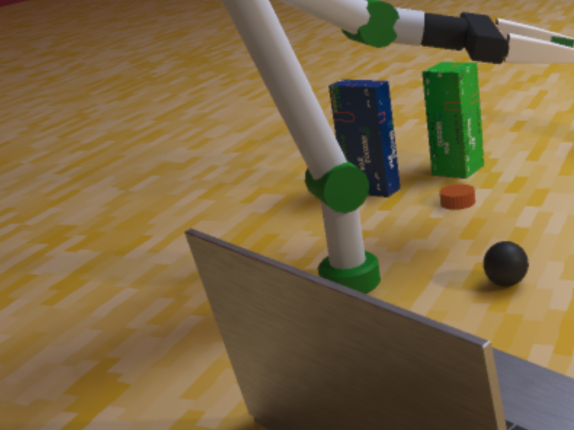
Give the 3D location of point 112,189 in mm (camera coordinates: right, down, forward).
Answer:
(-315, -47, 1646)

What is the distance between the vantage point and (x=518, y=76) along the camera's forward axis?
2.016m

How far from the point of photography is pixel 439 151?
1.434 meters

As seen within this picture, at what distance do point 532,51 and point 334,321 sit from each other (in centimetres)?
59.9

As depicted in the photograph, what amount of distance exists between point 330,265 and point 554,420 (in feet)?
1.339

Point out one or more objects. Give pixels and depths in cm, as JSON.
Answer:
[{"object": "laptop", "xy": [423, 407], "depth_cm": 61.2}, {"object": "ball", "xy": [506, 263], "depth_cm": 101.6}, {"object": "box", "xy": [366, 131], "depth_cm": 137.0}]

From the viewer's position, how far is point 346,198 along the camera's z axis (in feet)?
3.431

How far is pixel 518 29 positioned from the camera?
116.4 cm

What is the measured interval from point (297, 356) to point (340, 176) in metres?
0.350

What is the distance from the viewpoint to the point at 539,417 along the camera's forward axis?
77.7 centimetres

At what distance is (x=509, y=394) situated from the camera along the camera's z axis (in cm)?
81.9

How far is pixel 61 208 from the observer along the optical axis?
1588mm

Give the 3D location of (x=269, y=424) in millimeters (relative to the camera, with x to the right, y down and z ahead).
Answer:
(-16, 204, 848)

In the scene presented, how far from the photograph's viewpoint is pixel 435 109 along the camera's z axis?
140.8 cm
